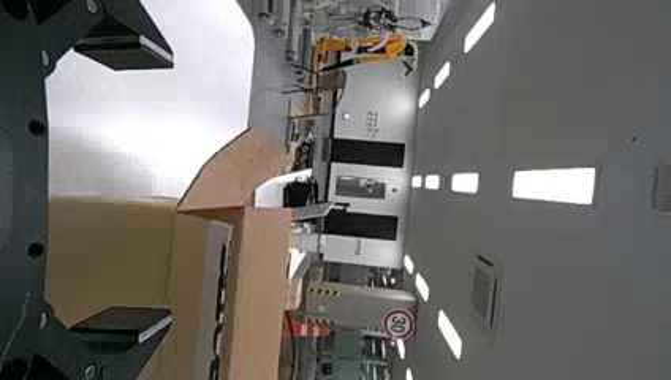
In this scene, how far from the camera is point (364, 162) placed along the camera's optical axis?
405.87 inches

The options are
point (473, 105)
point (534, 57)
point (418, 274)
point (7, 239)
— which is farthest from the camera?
point (418, 274)

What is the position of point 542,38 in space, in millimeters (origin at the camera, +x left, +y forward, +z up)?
(-2101, 3460, 1532)

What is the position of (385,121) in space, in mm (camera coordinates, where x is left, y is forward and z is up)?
(-1473, 10221, 2019)

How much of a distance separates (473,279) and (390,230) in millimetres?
5681

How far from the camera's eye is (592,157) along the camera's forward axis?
2.524m

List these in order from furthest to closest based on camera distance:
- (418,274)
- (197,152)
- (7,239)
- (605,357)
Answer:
1. (418,274)
2. (605,357)
3. (197,152)
4. (7,239)

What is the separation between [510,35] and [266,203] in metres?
4.370

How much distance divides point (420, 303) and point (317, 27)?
6.266m

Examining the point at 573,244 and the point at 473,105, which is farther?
the point at 473,105

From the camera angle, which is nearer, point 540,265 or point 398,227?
point 540,265

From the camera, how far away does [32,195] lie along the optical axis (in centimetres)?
10.3

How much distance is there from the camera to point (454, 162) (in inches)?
247.35

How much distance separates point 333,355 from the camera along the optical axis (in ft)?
38.153

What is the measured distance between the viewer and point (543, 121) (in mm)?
3274

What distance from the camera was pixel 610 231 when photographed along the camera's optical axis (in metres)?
2.271

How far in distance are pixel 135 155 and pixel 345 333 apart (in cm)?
1222.2

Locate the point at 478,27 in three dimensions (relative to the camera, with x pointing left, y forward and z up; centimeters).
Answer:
(-233.0, 554.9, 263.2)

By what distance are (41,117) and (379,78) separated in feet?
35.129

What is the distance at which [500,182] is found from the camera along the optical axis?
413.5 centimetres

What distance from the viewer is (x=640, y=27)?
7.233ft

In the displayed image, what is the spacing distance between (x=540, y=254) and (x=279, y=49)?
3.412 m
